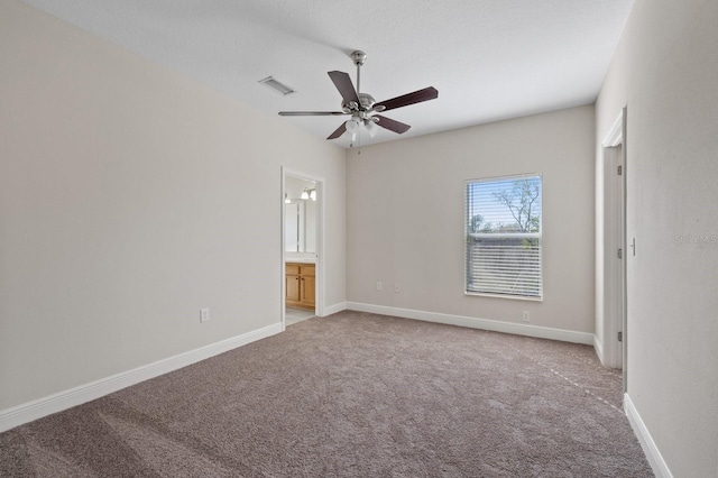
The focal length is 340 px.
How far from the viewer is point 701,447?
52.0 inches

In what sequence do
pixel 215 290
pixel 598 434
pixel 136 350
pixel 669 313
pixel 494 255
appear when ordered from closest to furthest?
pixel 669 313
pixel 598 434
pixel 136 350
pixel 215 290
pixel 494 255

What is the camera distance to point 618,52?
2.65 m

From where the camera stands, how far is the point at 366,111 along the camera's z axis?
2.79 metres

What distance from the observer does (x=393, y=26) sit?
2463 millimetres

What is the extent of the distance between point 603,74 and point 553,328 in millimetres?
2761

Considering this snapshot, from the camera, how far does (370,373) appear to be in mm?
3078

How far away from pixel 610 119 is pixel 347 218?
3707 millimetres

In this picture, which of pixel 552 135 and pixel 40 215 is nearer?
pixel 40 215

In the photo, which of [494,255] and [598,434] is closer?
[598,434]

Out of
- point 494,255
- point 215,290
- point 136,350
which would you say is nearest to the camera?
point 136,350

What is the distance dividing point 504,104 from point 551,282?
2.17 m

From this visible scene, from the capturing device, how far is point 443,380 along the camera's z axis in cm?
291

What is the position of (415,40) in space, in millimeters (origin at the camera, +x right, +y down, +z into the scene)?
(444, -1550, 2637)

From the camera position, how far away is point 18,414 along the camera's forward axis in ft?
7.18

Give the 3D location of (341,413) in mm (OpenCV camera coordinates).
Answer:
(-123, 1230, 2375)

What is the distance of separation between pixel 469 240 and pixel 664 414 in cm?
305

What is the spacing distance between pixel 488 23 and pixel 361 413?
293cm

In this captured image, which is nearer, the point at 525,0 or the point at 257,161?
the point at 525,0

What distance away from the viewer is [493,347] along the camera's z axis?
3773mm

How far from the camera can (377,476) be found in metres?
1.74

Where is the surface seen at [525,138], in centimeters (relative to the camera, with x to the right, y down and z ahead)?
(208, -125, 420)

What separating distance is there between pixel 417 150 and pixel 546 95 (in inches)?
71.3
